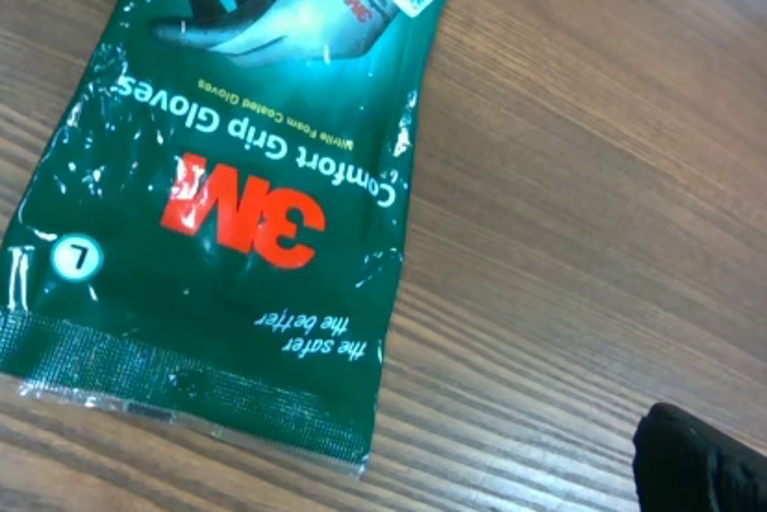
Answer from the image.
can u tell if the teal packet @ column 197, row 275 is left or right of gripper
left

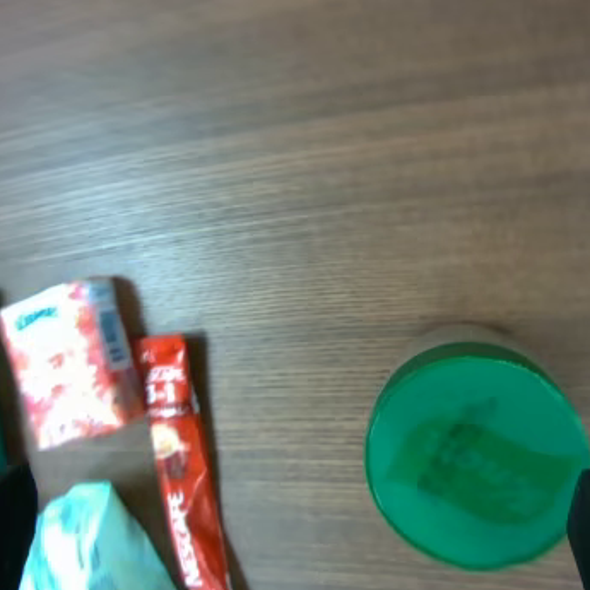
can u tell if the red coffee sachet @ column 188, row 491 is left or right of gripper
left

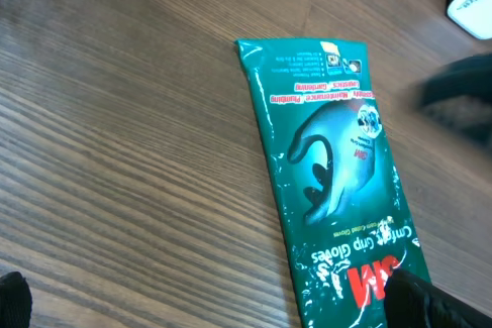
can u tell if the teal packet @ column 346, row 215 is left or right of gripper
right

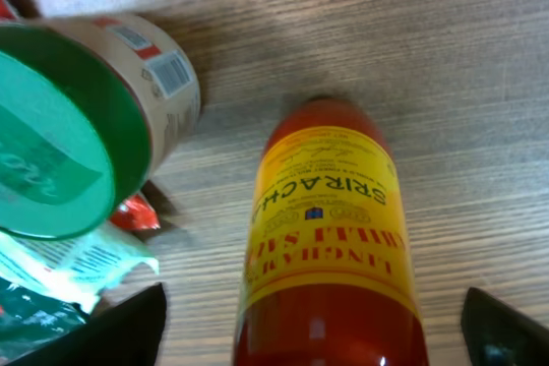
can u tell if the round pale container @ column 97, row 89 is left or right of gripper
left

